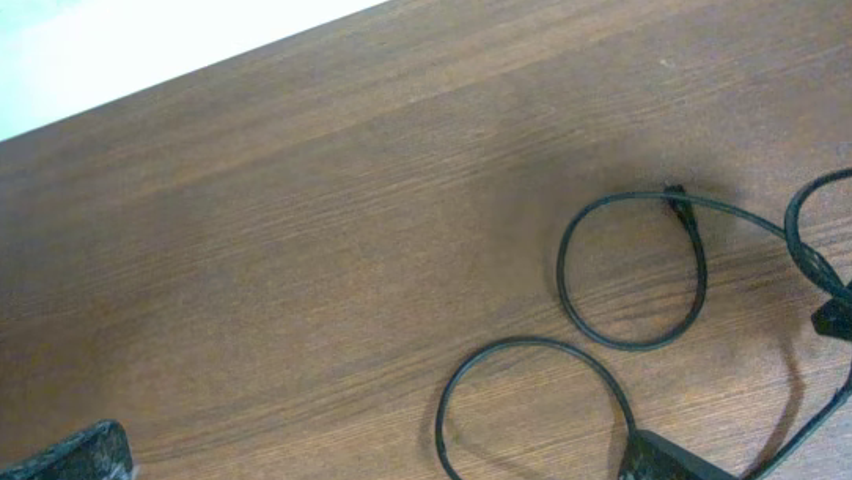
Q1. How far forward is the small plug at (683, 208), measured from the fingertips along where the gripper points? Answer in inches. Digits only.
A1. 13.1

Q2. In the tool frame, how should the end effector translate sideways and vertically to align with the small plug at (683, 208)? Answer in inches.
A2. 9.7 right / 2.5 down

